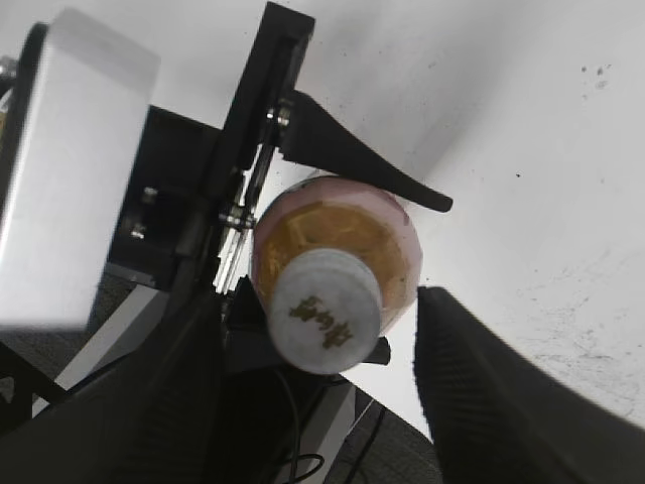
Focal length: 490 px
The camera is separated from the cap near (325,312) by 0.119 m.
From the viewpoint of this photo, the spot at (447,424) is 0.096 m away.
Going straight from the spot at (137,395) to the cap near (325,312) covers 0.052 m.
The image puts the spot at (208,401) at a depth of 0.106 m.
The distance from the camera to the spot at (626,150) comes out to 0.305 m.
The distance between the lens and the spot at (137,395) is 0.076 m.
